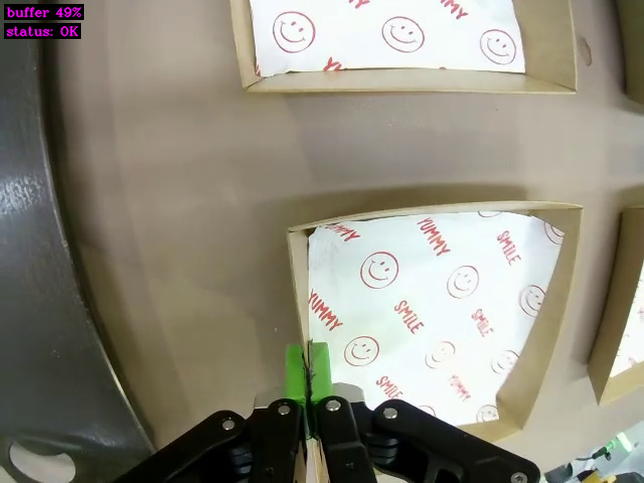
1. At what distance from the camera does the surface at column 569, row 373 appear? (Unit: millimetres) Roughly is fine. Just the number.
207
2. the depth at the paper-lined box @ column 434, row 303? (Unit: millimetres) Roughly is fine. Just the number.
164
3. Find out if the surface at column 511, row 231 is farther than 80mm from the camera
yes
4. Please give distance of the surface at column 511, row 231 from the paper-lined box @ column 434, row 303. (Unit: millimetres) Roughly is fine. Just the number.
51
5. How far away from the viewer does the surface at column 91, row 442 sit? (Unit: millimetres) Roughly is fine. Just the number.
192
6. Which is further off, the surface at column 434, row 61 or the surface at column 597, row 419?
surface at column 597, row 419
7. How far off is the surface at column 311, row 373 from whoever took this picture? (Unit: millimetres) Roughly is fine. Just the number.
124
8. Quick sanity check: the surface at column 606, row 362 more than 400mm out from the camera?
no
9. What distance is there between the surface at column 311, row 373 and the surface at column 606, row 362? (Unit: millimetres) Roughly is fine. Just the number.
204
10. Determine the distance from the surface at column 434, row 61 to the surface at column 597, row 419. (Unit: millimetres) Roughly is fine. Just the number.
328
